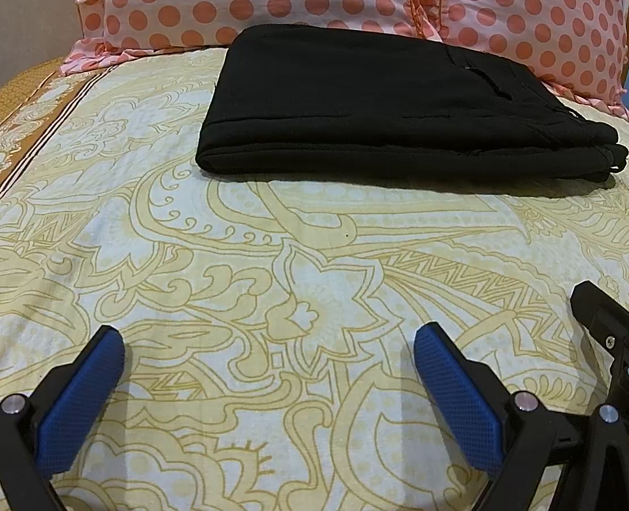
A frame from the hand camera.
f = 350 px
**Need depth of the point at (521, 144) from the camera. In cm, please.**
18.3

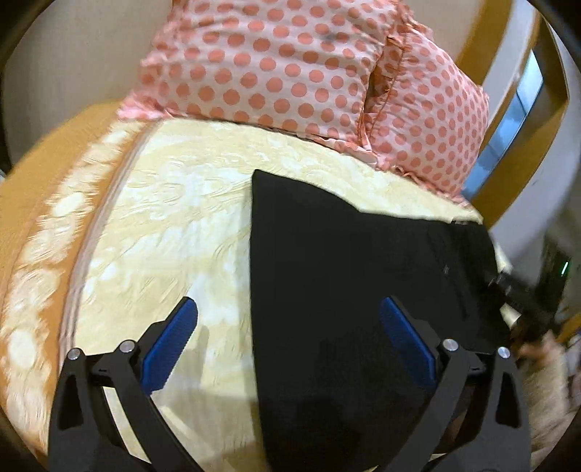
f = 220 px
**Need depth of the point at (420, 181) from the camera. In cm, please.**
49.4

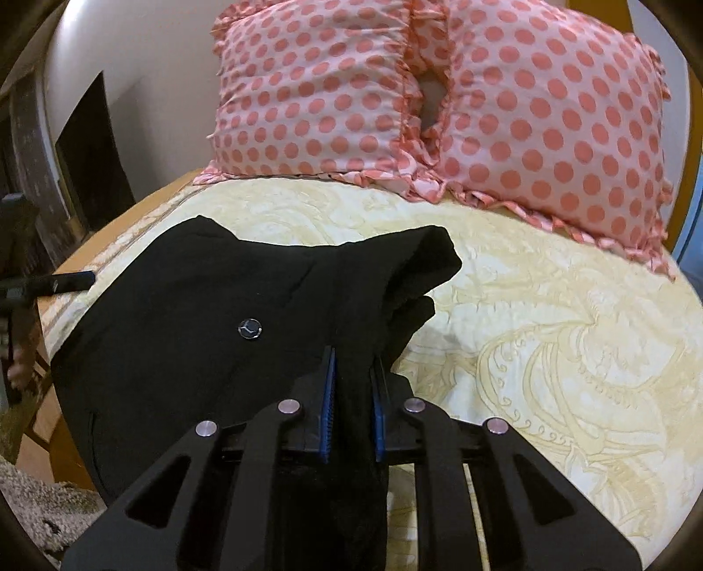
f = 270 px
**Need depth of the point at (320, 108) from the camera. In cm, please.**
36.1

